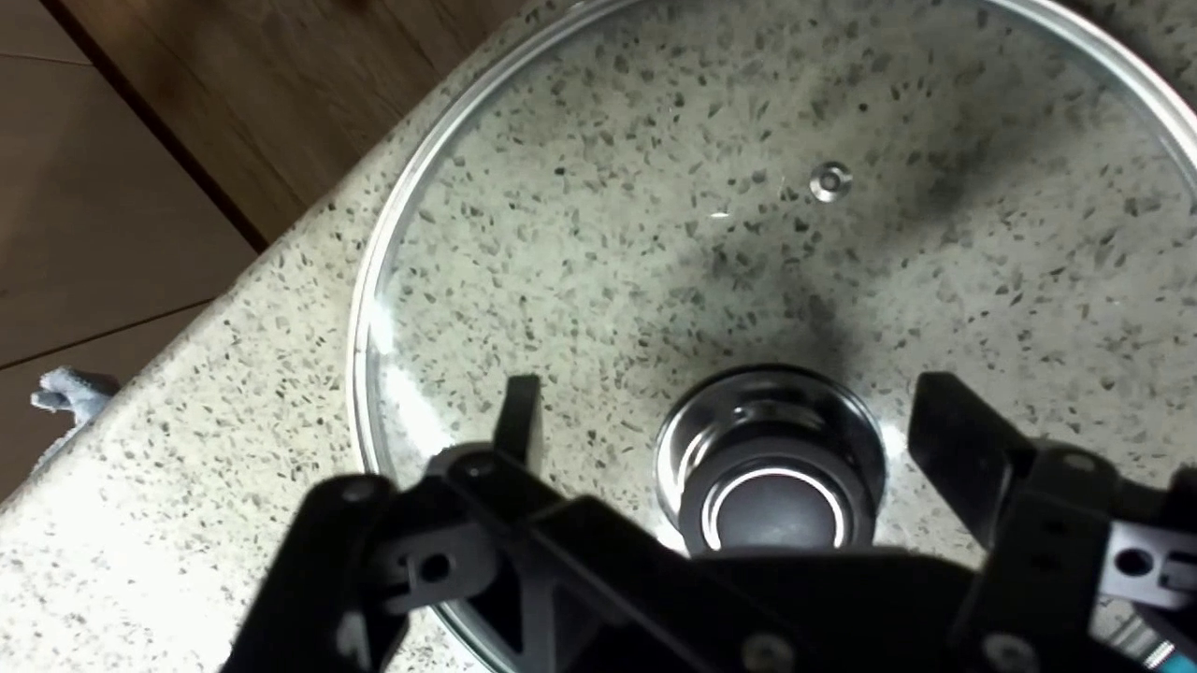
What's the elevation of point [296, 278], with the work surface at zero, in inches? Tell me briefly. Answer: It's 0.0 inches up.
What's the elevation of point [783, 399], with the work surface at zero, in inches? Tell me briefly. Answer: Its height is 1.4 inches.
